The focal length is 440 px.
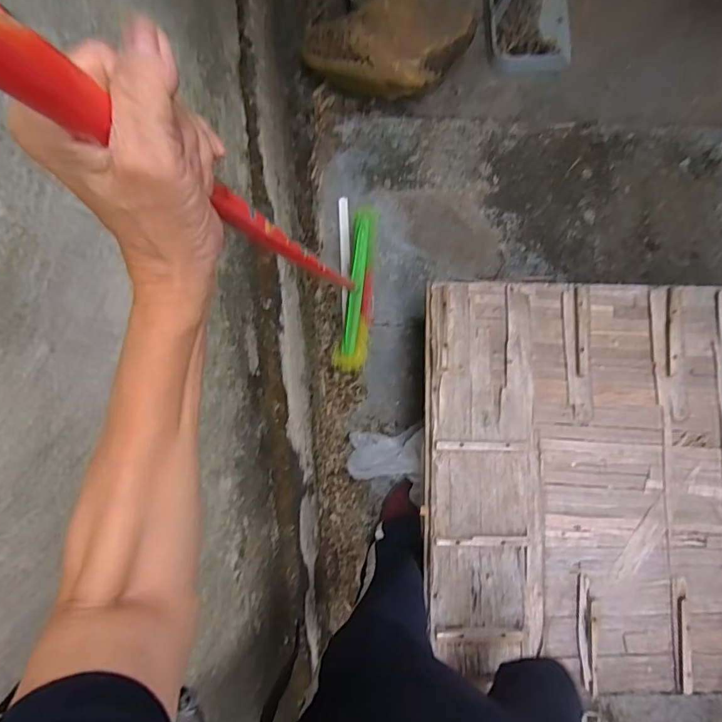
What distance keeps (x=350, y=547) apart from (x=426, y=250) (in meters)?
0.806

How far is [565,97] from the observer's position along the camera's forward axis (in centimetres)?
129.8

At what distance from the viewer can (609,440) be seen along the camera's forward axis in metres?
0.881

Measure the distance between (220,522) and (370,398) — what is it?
630 mm

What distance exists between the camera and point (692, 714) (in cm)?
103.3

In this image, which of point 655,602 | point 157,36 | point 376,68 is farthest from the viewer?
point 376,68

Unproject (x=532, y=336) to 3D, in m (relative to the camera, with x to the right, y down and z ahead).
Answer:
(0.366, -0.050, 0.912)

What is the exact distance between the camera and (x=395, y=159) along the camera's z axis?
1.227 meters

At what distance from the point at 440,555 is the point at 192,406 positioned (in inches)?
29.76

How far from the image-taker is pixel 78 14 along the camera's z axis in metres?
0.414

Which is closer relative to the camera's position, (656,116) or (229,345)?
(229,345)

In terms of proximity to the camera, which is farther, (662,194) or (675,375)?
(662,194)

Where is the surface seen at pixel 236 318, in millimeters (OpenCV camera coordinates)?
(-191, -64, 719)

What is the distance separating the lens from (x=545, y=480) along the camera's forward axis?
34.34 inches

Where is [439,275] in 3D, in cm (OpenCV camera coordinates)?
(21.6, -22.5, 118.8)

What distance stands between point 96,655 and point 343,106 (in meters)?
1.370

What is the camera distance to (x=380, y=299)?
3.852ft

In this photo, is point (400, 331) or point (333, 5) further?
point (333, 5)

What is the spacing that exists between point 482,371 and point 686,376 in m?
0.438

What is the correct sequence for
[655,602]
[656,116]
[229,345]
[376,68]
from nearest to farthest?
[229,345] < [655,602] < [376,68] < [656,116]

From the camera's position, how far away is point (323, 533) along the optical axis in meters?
1.114

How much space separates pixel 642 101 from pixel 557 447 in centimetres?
107.8

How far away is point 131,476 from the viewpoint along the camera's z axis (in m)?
0.244
